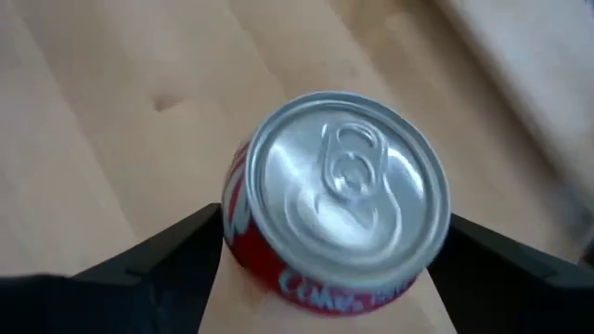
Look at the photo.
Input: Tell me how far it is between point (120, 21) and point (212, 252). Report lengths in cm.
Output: 22.5 cm.
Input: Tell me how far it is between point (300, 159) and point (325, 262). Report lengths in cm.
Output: 2.8 cm.
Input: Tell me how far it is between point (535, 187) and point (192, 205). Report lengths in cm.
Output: 31.5 cm.
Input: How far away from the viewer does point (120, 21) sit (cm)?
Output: 22.9 cm.
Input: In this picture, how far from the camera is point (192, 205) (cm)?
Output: 20.2 cm.
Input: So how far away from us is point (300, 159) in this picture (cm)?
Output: 8.5 cm.
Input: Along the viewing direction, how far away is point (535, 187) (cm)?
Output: 29.1 cm.
